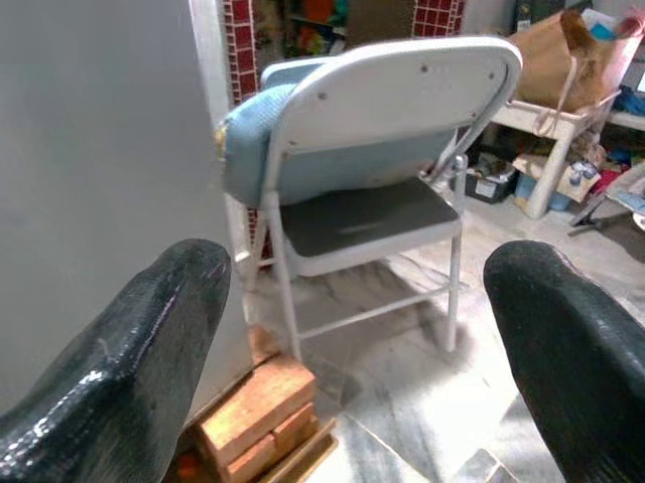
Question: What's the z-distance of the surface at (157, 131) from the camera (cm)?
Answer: ~41.8 cm

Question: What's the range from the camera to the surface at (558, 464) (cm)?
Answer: ~7.4 cm

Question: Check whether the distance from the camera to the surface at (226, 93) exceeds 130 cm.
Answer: No

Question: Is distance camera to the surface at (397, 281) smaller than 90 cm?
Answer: No

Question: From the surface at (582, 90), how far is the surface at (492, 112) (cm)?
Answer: ~77.3 cm

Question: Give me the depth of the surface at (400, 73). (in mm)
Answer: ~556 mm

